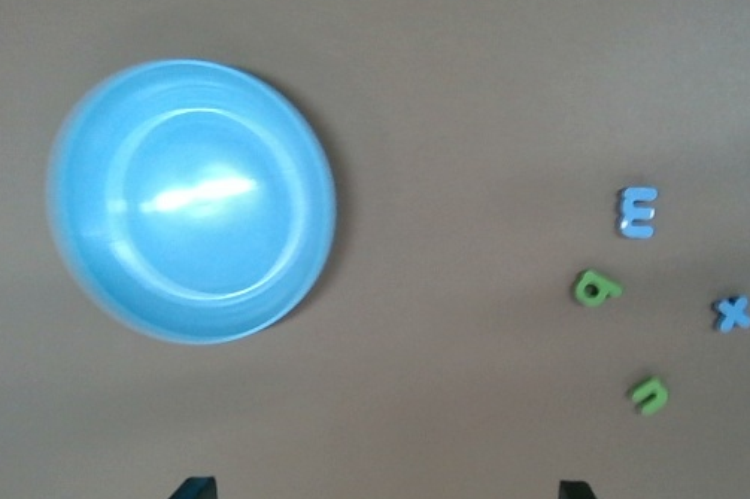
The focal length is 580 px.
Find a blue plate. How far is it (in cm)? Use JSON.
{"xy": [191, 198], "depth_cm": 42.5}
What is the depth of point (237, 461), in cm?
46.8
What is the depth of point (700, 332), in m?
0.449
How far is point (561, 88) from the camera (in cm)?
41.4
